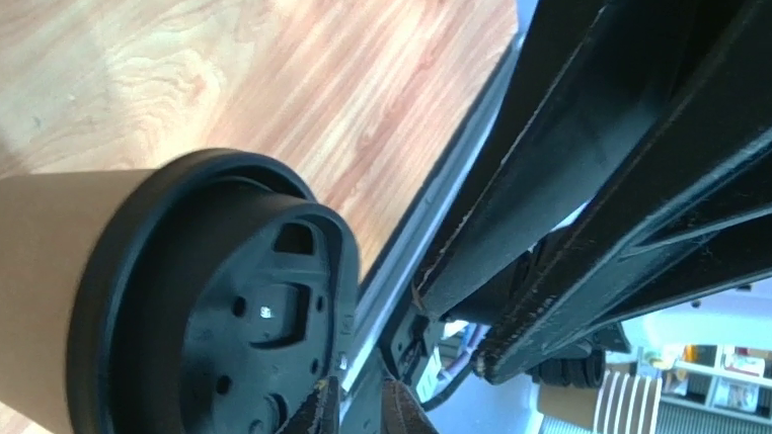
> gripper has to go left to reach the cup at x=10, y=291? (yes/no)
Yes
> How much more must the gripper move forward for its fingers to be level with the cup at x=10, y=291? Reply in plain English.
Along the gripper's pointing direction, the cup at x=10, y=291 lies ahead of the fingertips by 0.5 inches.
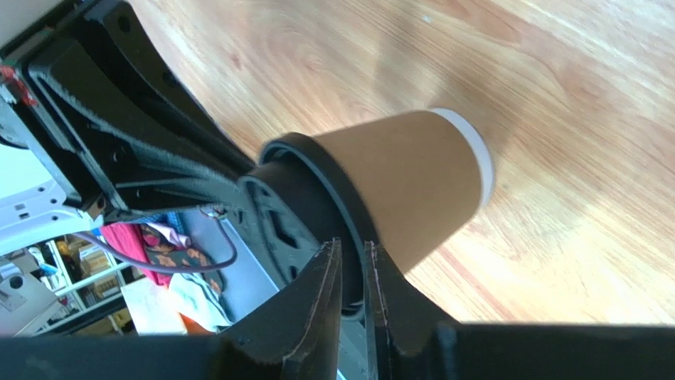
> gripper has to go left to reach the coffee at x=406, y=183? (yes/no)
No
> How much more must the gripper move forward for its fingers to be level with the coffee at x=406, y=183? Reply in plain English.
Along the gripper's pointing direction, the coffee at x=406, y=183 lies ahead of the fingertips by 1.8 inches.
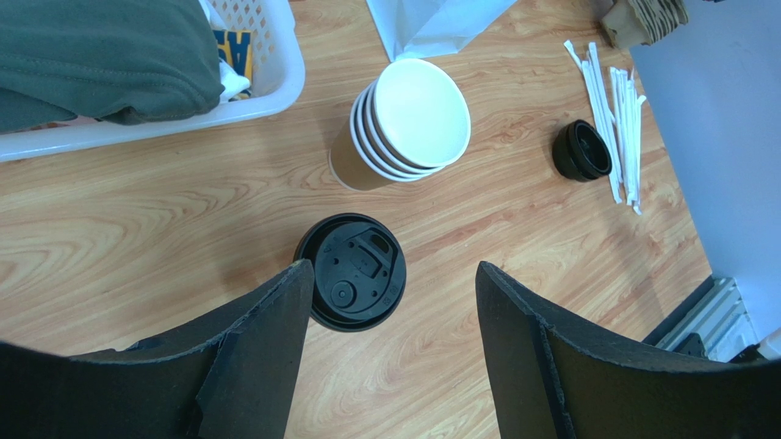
> gripper has to go left to reach the round black lid? (yes/no)
Yes
> How much more must the gripper move forward for its fingers to be level with the round black lid? Reply in plain English.
Along the gripper's pointing direction, the round black lid lies ahead of the fingertips by 2.9 inches.
